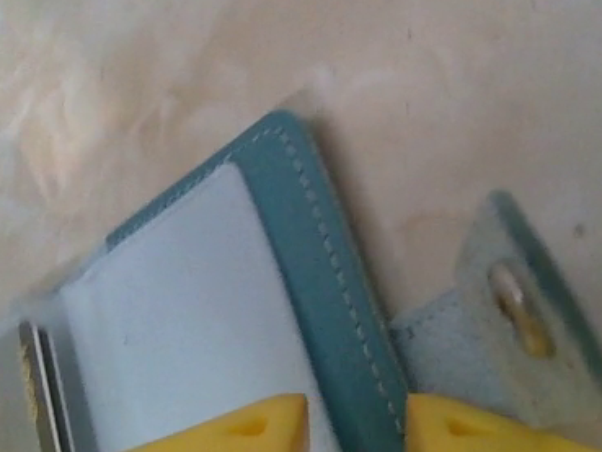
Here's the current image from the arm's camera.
Prompt: Is the spot at pixel (x=446, y=198) nearer the camera than the spot at pixel (x=462, y=451), or is it the reverse?
Response: the spot at pixel (x=462, y=451)

Prompt: How far off is the spot at pixel (x=237, y=209) from whoever took this picture?
Response: 118 millimeters

Prompt: Estimate how far the spot at pixel (x=95, y=364) lies from the spot at pixel (x=446, y=198) in the physical scene.
Response: 89 millimeters

Prompt: What is the depth value of the spot at pixel (x=136, y=0)?
Response: 145 millimeters

Prompt: From where this photo was taken, how far away is the spot at pixel (x=95, y=364)?
Response: 145 millimeters

